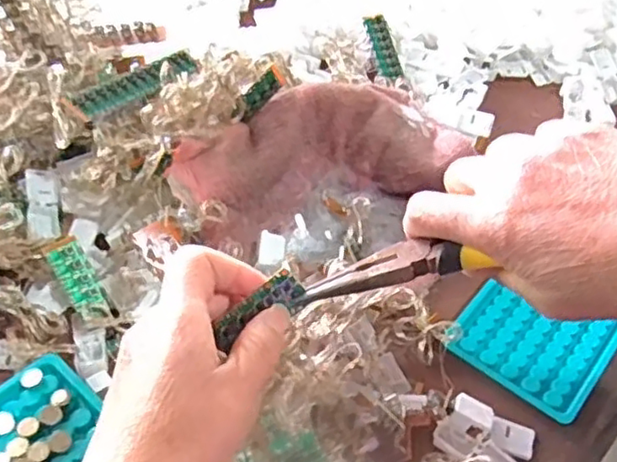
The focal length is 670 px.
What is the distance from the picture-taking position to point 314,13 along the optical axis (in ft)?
2.21

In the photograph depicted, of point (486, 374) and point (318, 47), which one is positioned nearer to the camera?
point (486, 374)

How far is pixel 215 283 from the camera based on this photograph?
29.7 centimetres

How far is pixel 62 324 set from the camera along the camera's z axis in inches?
17.01

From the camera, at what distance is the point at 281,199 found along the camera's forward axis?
47.6cm

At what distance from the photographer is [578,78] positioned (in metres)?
0.62

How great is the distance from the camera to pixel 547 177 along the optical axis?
259mm

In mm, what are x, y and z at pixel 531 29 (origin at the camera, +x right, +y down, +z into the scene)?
(222, -200, 661)

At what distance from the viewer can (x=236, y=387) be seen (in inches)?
10.51

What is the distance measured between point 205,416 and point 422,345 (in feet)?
0.68

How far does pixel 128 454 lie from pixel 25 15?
36.7 centimetres

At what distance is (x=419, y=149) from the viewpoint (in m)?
0.50

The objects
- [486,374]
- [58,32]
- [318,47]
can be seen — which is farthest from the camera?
[318,47]

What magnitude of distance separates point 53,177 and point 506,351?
1.110 ft

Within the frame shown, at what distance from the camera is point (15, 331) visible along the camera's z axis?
0.43 meters

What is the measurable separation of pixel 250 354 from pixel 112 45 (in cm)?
36.4

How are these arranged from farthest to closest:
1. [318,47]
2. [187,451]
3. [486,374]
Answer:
1. [318,47]
2. [486,374]
3. [187,451]

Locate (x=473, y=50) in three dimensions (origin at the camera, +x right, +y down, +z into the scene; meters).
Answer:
(0.162, -0.177, 0.654)

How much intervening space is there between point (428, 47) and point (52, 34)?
1.097 feet

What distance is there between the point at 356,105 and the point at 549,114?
0.724 ft

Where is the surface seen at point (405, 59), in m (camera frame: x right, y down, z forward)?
(0.093, -0.163, 0.643)

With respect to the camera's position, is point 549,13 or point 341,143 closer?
point 341,143

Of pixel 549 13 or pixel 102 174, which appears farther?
pixel 549 13
